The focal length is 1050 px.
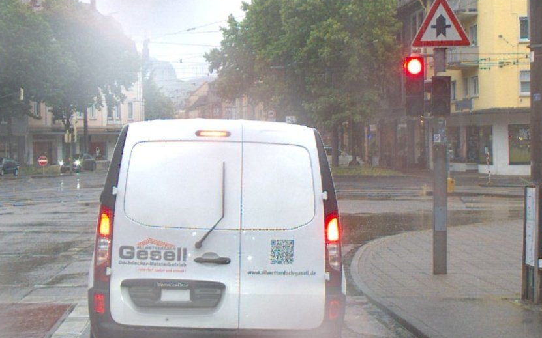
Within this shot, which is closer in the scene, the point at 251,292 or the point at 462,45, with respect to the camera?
the point at 251,292

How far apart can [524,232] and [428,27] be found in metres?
4.03

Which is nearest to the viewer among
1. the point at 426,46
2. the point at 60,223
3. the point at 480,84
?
the point at 60,223

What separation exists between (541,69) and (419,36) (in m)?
3.27

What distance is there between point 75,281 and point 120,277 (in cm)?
29

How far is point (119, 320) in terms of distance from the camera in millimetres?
6817

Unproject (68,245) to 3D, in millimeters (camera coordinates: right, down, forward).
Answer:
(-1318, 477, 6795)

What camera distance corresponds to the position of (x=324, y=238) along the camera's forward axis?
272 inches

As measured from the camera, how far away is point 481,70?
12.0m

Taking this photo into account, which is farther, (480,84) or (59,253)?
(480,84)

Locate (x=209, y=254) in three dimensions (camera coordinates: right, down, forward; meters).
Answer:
(-0.40, 0.53, 6.84)

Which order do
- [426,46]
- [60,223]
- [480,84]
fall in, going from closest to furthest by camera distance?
[60,223], [480,84], [426,46]

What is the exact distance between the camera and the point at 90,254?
6911 mm

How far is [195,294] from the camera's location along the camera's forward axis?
6.81 m

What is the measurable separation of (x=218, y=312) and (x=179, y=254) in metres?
0.44

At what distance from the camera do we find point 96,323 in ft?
22.1

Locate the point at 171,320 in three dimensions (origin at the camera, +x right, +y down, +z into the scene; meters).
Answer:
(-0.64, 0.94, 6.82)

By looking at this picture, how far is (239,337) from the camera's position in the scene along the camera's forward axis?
677 cm

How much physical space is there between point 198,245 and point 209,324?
491 millimetres

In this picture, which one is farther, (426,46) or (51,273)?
(426,46)

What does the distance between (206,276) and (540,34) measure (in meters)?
6.45

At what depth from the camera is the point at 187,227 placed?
6836 mm

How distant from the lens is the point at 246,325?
6.78 metres
